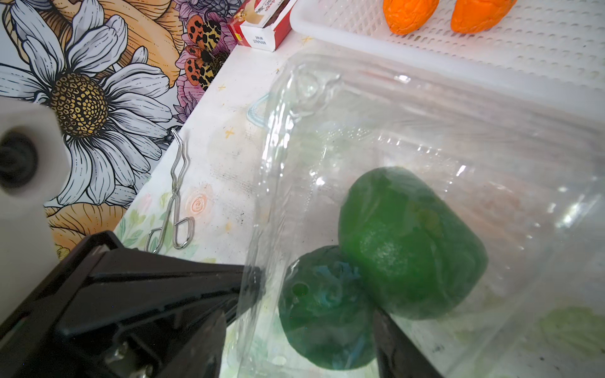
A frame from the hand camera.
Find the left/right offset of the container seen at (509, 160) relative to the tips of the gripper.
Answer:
197 mm right.
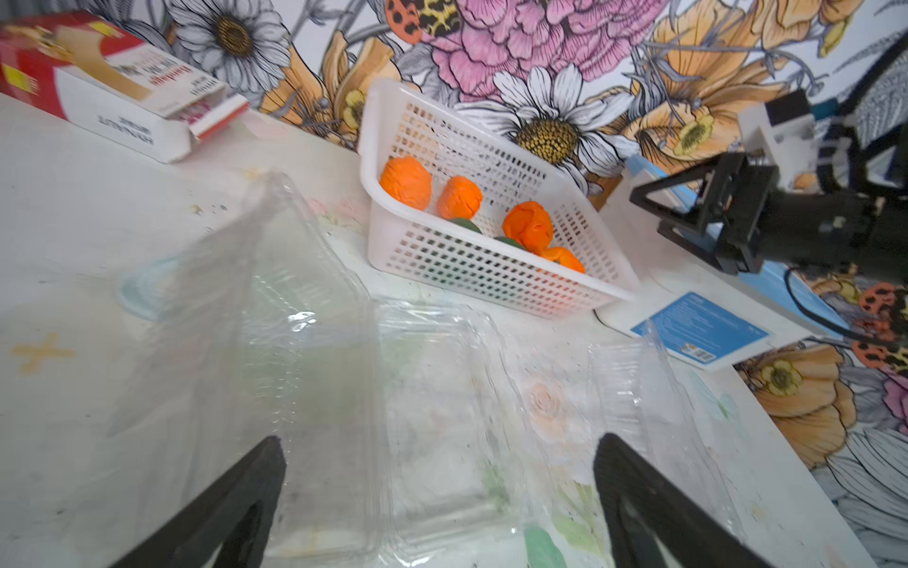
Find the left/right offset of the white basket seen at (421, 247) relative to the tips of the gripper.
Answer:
22 mm left.
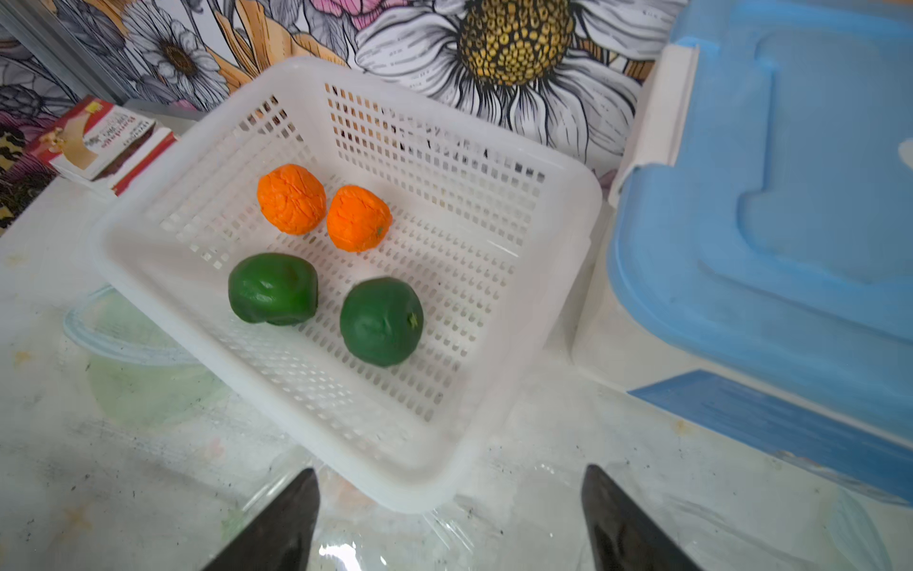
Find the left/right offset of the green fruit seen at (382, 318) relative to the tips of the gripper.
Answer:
54 mm left.
